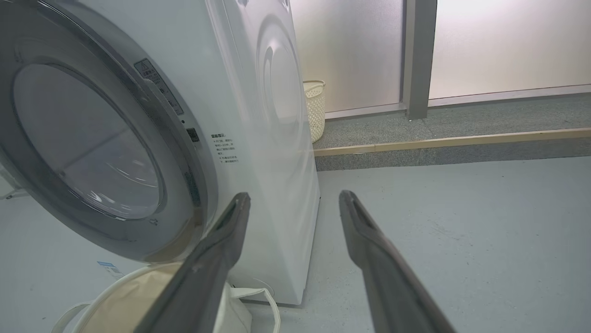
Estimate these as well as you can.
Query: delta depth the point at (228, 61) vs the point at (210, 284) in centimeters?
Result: 21.9 cm
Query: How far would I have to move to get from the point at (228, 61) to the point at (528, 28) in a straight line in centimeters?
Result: 132.8 cm
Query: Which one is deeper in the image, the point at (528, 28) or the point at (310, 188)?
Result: the point at (528, 28)
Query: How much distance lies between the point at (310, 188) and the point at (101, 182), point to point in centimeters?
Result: 53.9 cm
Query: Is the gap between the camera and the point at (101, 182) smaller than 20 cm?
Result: no
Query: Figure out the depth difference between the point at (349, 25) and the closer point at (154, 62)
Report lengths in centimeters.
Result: 72.6 cm
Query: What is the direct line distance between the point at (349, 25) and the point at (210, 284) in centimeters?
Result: 119.4 cm
